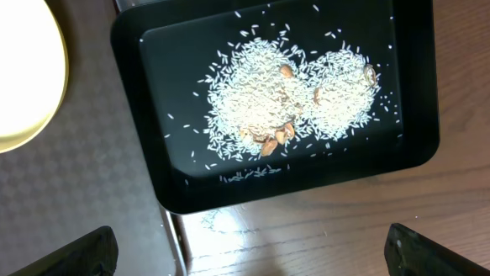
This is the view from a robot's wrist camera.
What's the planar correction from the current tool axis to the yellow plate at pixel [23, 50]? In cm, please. 21 centimeters to the left / 5 centimeters up
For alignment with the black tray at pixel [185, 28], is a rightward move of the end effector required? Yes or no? No
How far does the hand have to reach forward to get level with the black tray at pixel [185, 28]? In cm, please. Approx. 21 centimeters
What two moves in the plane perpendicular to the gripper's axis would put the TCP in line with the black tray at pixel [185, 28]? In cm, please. 6 centimeters to the left / 7 centimeters up
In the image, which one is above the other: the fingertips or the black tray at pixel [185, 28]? The black tray at pixel [185, 28]
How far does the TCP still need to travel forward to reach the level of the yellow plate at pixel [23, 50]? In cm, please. Approx. 20 centimeters
